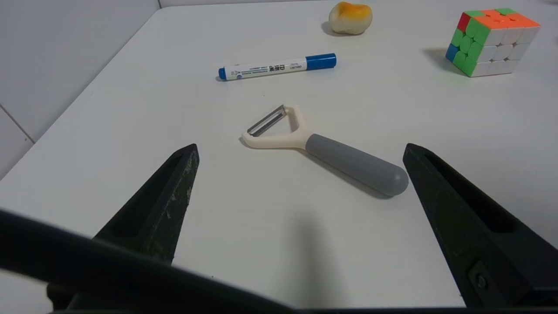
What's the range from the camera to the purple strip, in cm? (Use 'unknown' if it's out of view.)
unknown

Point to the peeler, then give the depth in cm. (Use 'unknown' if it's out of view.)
column 322, row 145, 27.7 cm

